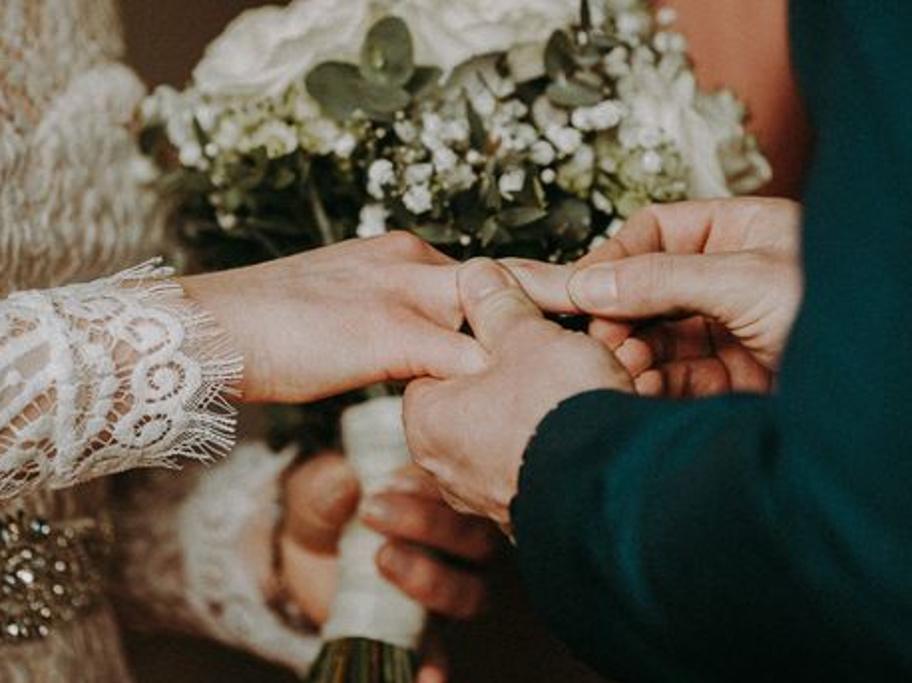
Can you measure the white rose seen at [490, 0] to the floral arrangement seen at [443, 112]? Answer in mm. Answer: 58 mm
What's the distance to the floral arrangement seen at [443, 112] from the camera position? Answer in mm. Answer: 773 mm
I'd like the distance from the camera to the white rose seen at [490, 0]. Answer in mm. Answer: 798 mm
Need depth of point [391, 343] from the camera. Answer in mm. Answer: 749 mm
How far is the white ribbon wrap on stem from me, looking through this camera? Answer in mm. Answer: 847 mm
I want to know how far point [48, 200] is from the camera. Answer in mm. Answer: 834 mm
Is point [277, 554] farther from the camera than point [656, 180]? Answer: yes
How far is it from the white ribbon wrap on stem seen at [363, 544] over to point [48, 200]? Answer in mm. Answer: 204 mm
